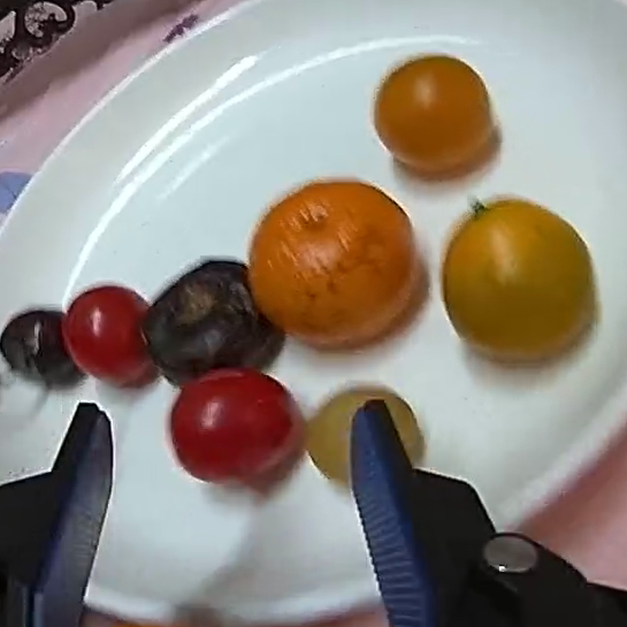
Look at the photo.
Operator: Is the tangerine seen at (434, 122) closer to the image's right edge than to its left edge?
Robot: Yes
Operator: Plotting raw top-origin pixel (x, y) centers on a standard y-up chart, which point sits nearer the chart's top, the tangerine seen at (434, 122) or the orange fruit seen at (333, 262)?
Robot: The orange fruit
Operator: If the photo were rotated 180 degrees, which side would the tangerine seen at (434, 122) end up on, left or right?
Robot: Left
